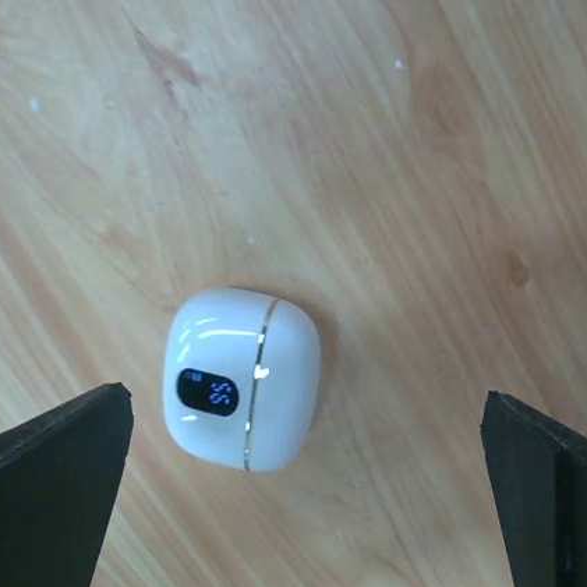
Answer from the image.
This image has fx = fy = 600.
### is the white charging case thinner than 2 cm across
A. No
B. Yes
A

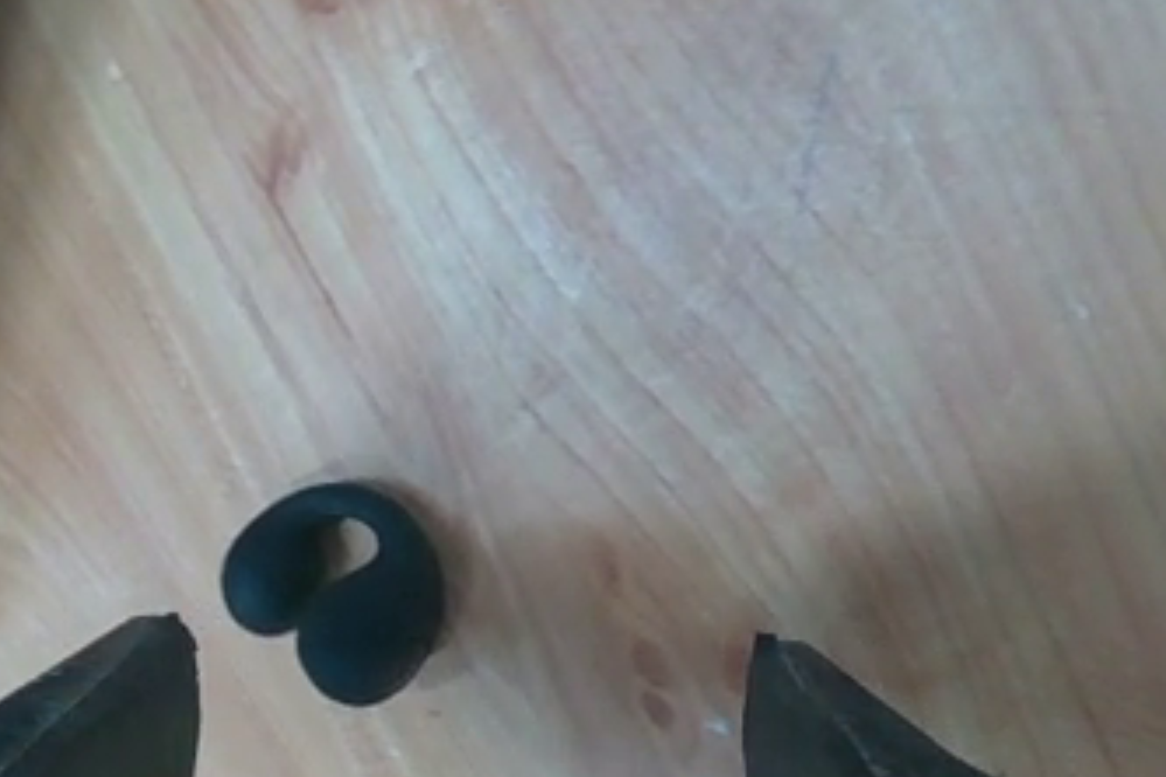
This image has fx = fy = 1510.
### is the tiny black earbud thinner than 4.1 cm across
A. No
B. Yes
B

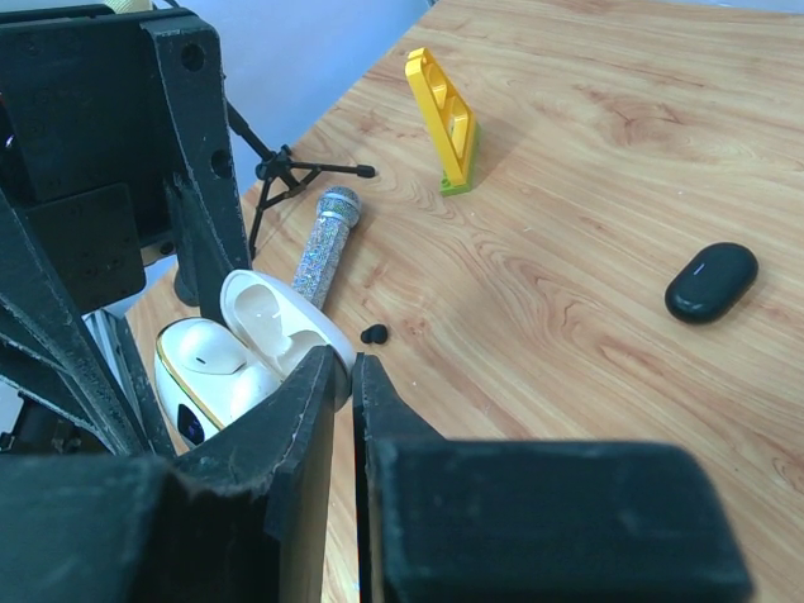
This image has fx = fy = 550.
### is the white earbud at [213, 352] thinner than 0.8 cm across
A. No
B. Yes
A

